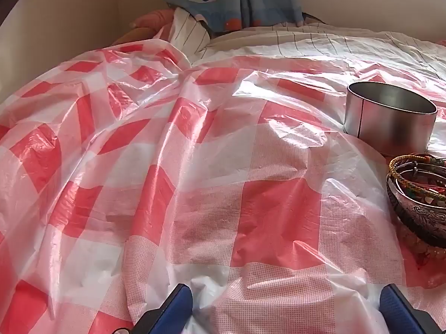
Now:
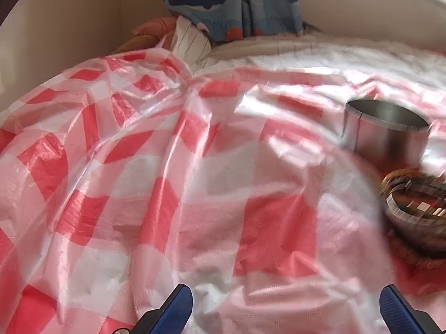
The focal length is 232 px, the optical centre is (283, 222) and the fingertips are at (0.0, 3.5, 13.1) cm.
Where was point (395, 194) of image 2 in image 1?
[402, 179]
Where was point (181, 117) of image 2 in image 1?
[177, 104]
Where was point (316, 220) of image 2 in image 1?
[318, 206]
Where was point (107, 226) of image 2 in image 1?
[101, 216]
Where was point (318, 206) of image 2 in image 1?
[321, 191]
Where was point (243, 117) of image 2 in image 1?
[241, 100]
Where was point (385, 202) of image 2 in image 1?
[391, 187]
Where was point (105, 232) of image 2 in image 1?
[98, 223]
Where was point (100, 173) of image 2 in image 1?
[95, 163]
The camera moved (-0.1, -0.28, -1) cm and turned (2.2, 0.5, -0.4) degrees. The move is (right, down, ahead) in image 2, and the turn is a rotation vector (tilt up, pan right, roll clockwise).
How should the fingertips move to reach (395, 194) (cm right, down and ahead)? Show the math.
Same point in image 1: (402, 179)
Lens distortion: too large to triangulate
Depth ≈ 15.8 cm
Right of the camera ≈ 8.4 cm
Down from the camera ≈ -2.1 cm
Offset = (right, down, depth) - fingertips = (8.4, -2.1, 15.8) - (0.0, 3.5, 13.1) = (8.4, -5.6, 2.7) cm
Between the fingers? no
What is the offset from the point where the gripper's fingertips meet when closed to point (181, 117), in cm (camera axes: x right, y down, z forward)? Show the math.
Same point in image 1: (177, 104)
Lens distortion: too large to triangulate
Depth ≈ 20.7 cm
Right of the camera ≈ -10.7 cm
Down from the camera ≈ -11.0 cm
Offset = (right, down, depth) - fingertips = (-10.7, -11.0, 20.7) - (0.0, 3.5, 13.1) = (-10.7, -14.5, 7.6) cm
Between the fingers? no
